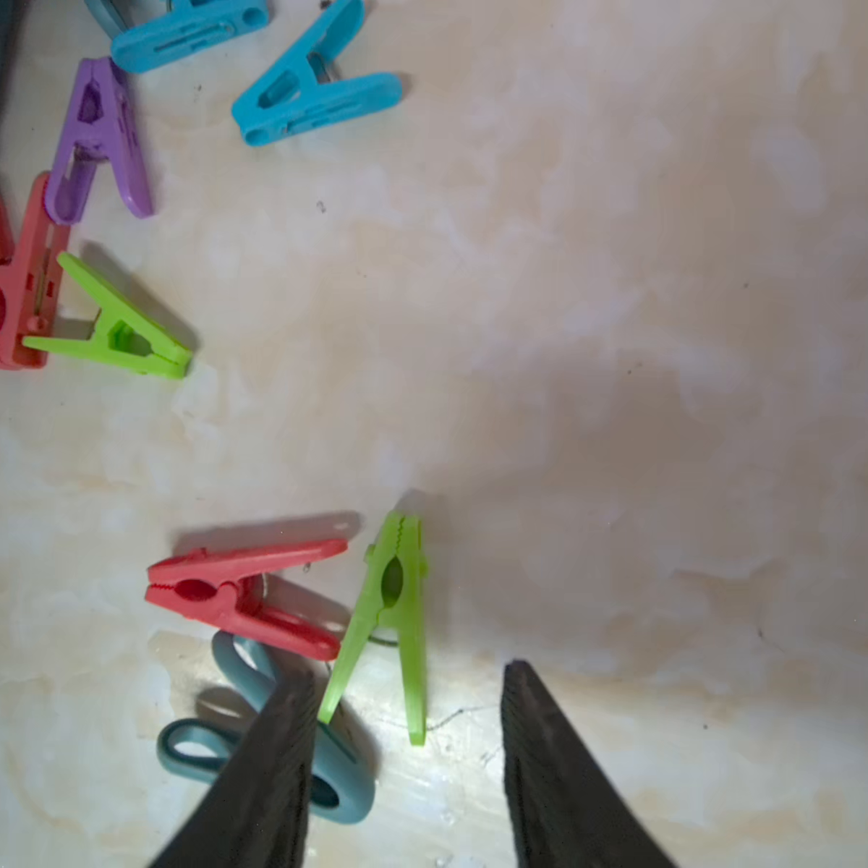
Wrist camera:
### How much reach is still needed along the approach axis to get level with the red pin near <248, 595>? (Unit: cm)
4.2 centimeters

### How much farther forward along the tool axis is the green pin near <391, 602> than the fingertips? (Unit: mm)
36 millimeters

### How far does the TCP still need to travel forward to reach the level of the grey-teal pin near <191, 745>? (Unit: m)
0.025 meters

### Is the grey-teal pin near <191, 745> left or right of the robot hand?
left

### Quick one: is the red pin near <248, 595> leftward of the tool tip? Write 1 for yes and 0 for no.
1

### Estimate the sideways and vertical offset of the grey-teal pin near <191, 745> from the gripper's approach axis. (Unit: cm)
left by 6.6 centimeters, down by 5.4 centimeters

